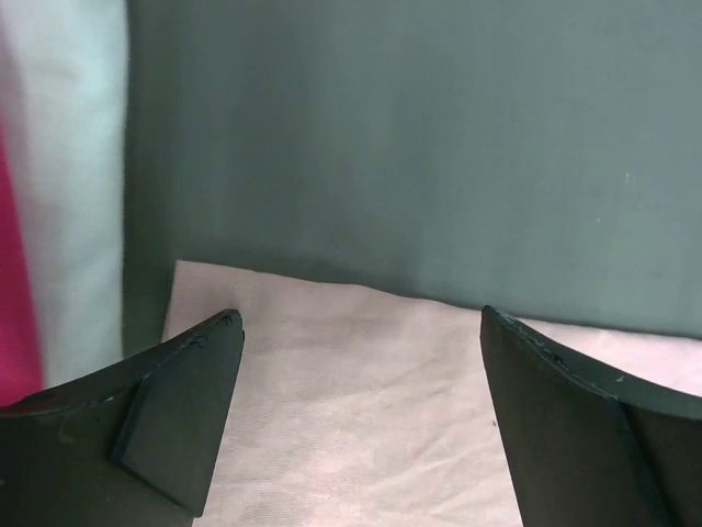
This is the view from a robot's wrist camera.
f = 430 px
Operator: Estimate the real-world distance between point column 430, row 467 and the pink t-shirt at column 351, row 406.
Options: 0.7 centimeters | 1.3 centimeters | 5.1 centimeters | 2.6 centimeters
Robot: 5.1 centimeters
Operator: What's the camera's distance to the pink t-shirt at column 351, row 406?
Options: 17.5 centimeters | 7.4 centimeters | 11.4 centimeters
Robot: 17.5 centimeters
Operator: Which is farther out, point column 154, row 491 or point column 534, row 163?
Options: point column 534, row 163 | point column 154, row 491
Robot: point column 534, row 163
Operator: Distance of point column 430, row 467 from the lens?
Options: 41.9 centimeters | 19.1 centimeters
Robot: 19.1 centimeters
